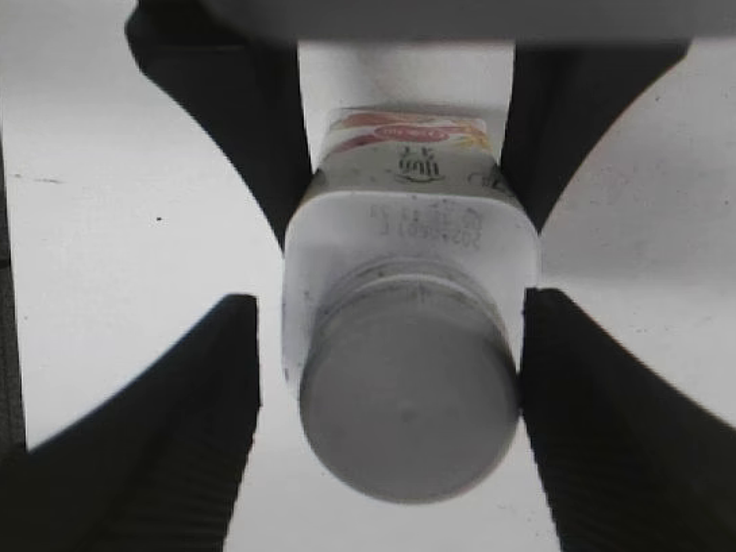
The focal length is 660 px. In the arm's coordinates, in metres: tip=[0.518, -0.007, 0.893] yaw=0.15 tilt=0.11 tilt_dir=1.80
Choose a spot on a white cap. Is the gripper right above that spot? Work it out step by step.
White cap: at (409, 404)
Going straight down, the gripper lands at: (392, 342)
Error right in the picture ≈ 0.003 m
Error up in the picture ≈ -0.008 m
Picture right, in the arm's axes = (cos(yaw), sin(yaw)) = (cos(0.15), sin(0.15)) = (0.989, 0.149)
Picture up, in the arm's axes = (-sin(yaw), cos(yaw)) = (-0.149, 0.989)
Move = error right × picture right + error up × picture up = 0.003 × (0.989, 0.149) + (-0.008) × (-0.149, 0.989) = (0.004, -0.007) m
Goal = tip + move = (0.518, -0.007) + (0.004, -0.007) = (0.522, -0.014) m
Distance to move = √(0.004² + (-0.007)²) = 0.008 m
Lined up (within 0.02 m)? 0.008 < 0.02, so yes
